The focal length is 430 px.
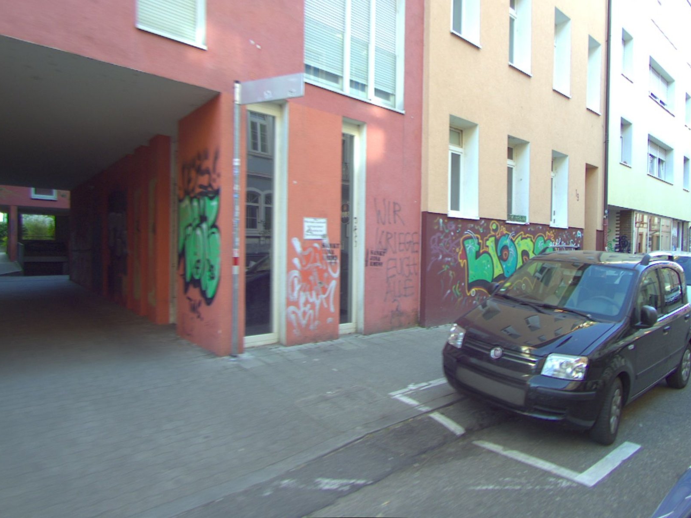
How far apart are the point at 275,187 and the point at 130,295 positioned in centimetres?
484

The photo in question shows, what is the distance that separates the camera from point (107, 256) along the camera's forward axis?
413 inches

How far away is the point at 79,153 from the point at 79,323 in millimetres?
3692

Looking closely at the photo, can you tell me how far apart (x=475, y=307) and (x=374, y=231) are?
2.77 metres

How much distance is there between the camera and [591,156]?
38.3 feet

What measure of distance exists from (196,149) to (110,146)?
344 cm

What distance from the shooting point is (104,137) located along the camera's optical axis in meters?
7.59

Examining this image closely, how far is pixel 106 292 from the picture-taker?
419 inches

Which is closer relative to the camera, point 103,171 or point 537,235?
point 537,235

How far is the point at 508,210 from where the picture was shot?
9.01 m

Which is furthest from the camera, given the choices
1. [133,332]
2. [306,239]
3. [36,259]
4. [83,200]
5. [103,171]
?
[36,259]

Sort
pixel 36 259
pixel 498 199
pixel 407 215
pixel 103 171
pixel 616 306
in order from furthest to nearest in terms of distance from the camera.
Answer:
pixel 36 259 > pixel 103 171 > pixel 498 199 > pixel 407 215 > pixel 616 306

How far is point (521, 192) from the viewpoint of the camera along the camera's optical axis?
386 inches

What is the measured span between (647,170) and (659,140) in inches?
110

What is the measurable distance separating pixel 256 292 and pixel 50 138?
5124 mm

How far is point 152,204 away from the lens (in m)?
7.48

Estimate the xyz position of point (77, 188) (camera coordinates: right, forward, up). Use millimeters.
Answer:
(-8286, 13557, 2096)

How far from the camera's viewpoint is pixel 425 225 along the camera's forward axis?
295 inches

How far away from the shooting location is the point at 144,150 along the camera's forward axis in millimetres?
8008

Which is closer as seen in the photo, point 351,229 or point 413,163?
point 351,229

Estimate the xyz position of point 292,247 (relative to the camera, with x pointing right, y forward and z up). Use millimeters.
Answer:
(-728, 5935, 161)

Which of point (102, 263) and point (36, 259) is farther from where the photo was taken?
point (36, 259)

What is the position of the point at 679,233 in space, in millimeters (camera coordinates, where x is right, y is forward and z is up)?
(14542, 18175, 1054)
